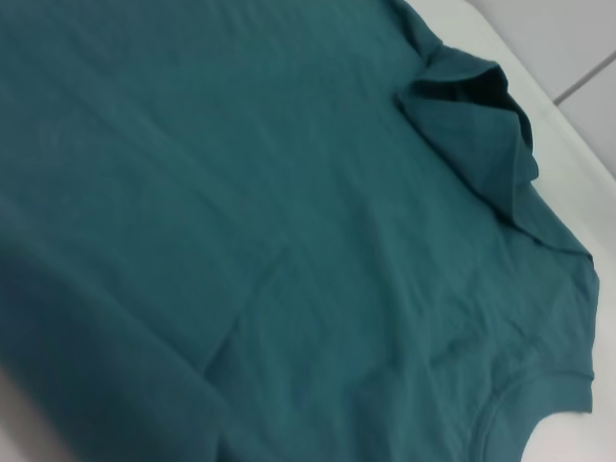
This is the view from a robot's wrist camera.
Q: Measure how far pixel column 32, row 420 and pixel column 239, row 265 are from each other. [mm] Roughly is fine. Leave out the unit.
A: 101
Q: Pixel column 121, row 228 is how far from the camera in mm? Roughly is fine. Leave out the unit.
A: 227
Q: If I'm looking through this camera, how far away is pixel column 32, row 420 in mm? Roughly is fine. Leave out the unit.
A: 177
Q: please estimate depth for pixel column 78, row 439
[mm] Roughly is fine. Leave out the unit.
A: 175
